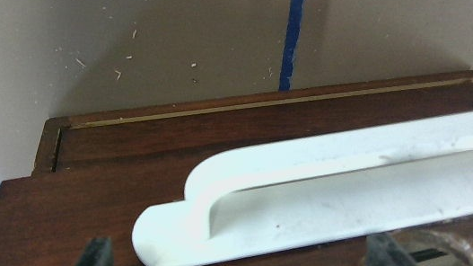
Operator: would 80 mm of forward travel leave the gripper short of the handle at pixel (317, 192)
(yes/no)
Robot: No.
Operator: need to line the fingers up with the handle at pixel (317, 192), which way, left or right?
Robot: Right!
